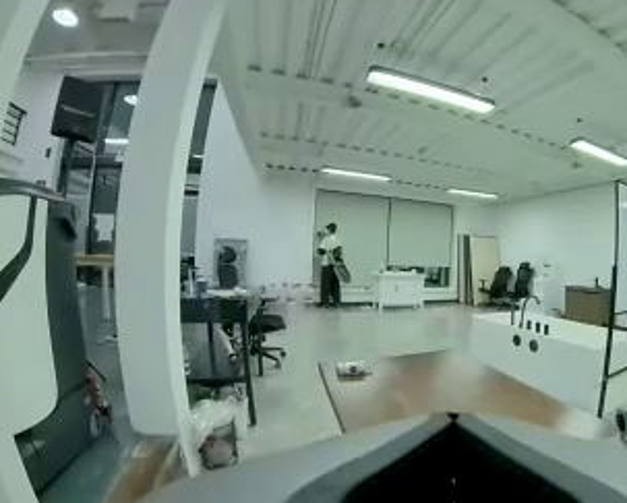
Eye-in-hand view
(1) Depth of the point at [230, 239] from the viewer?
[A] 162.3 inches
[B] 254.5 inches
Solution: B
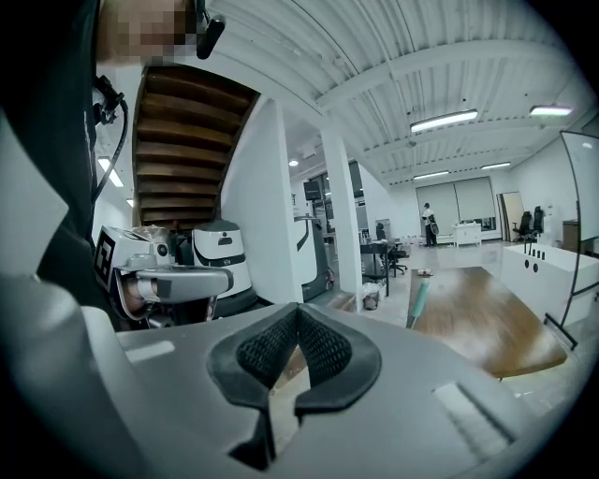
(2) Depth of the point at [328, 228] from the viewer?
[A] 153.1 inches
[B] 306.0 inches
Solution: B
